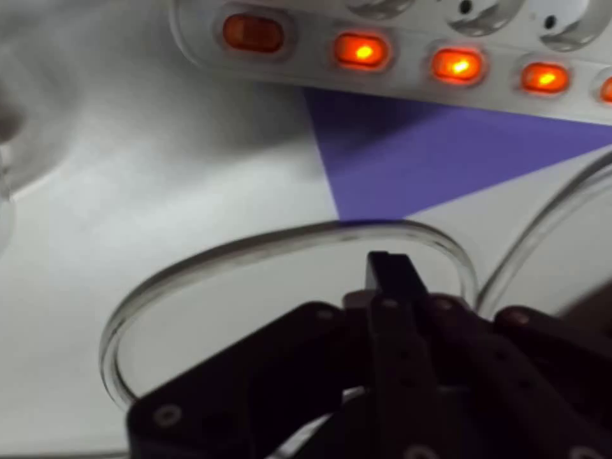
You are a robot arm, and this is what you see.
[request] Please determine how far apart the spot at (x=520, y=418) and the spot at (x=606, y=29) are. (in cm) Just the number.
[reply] 18.9
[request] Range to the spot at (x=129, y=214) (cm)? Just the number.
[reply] 23.0
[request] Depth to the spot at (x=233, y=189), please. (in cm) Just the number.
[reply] 23.5
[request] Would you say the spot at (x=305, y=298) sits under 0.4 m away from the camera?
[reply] yep
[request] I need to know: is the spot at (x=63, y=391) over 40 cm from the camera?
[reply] nope
